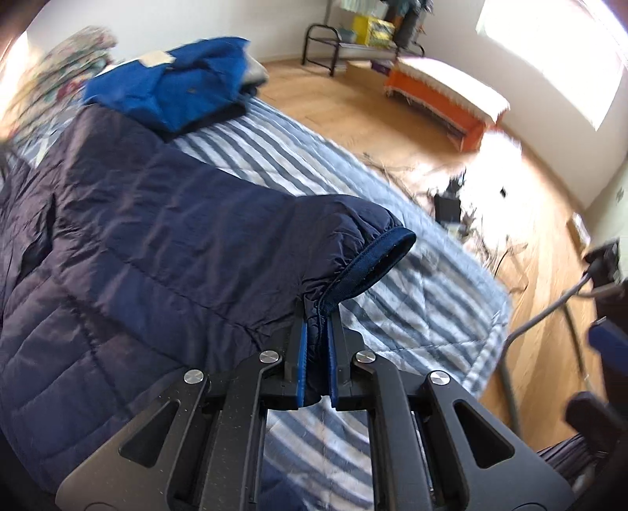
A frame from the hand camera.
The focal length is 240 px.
Which object lies further away from the lens, the striped bed cover at (297, 157) or the point at (164, 252)?
Answer: From the camera's viewpoint, the farther of the striped bed cover at (297, 157) and the point at (164, 252) is the striped bed cover at (297, 157).
Distance of the dark navy quilted jacket at (129, 219) relative to the striped bed cover at (297, 157)? Roughly is fine.
Answer: From the striped bed cover at (297, 157) to the dark navy quilted jacket at (129, 219) it is 21cm.
Can you tell how far the dark navy quilted jacket at (129, 219) is from the camera? Roughly is fine.
Answer: Along the camera's viewing axis, the dark navy quilted jacket at (129, 219) is 18cm out.
Estimate the distance that separates the point at (522, 258) and the point at (371, 136). Roughly is fine.
Answer: Taking depth into account, the point at (522, 258) and the point at (371, 136) are 83cm apart.
camera to the point at (190, 225) distance pls
Roughly is fine.
Answer: From the viewpoint of this photo, the point at (190, 225) is 19cm away.
What distance is the point at (278, 378) from the camera at? Roughly is fine.
Answer: The depth of the point at (278, 378) is 7cm.
The point at (371, 136) vs the point at (197, 269): how much deeper into the scene is the first? Roughly is fine.
Answer: The depth gap between the point at (197, 269) and the farther point at (371, 136) is 77cm.
